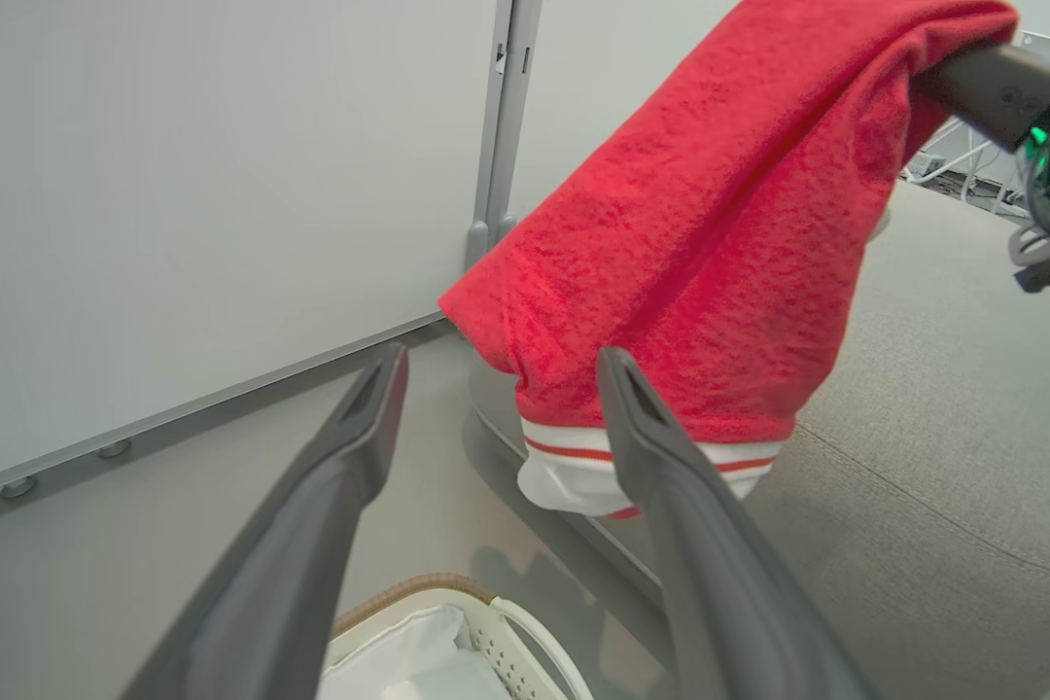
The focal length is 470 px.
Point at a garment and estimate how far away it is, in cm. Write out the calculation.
Position in the image: (703, 243)
Edges: (635, 113), (845, 326)
Apparent size = sqrt((845 - 635)^2 + (326 - 113)^2) = 299 px
Actual size ≈ 9.9 cm
Depth = focal length * actual size / apparent size = 470 * 9.9 / 299 = 15.6 cm
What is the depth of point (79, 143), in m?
0.40
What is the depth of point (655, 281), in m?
0.16
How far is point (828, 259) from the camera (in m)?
0.14
